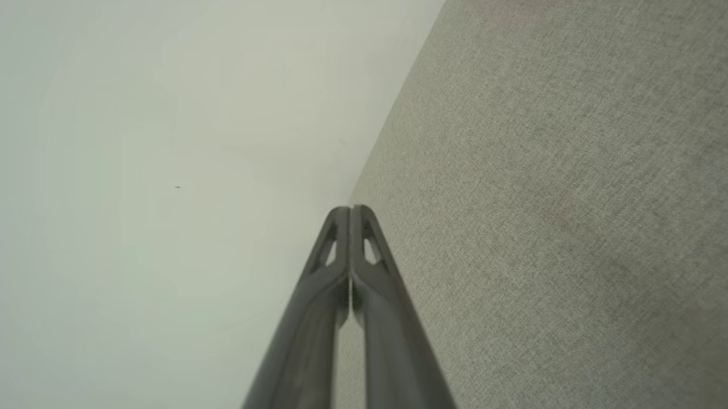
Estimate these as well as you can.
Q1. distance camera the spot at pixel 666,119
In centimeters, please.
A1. Maybe 14.9 centimeters.

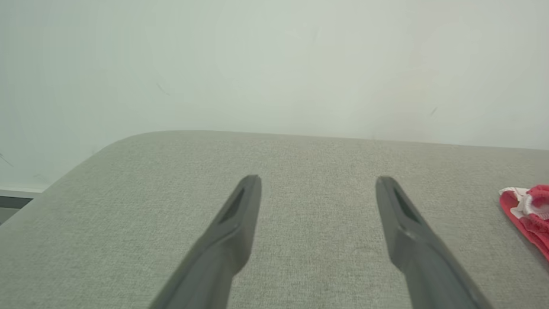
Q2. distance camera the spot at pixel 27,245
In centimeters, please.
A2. Maybe 27.4 centimeters.

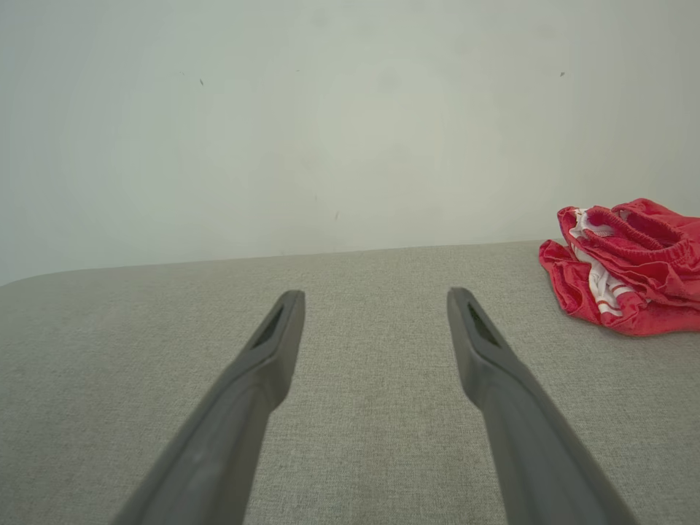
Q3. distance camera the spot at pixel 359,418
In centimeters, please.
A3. Maybe 23.3 centimeters.

